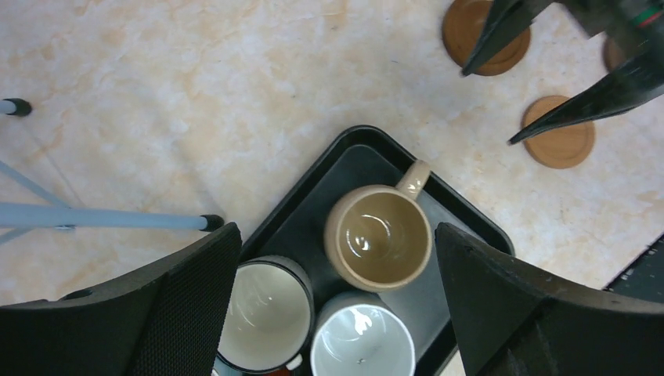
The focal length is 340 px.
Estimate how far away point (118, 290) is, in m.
0.08
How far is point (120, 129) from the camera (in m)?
0.38
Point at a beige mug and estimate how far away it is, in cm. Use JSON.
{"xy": [378, 237], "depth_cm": 33.7}
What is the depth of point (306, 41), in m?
0.41
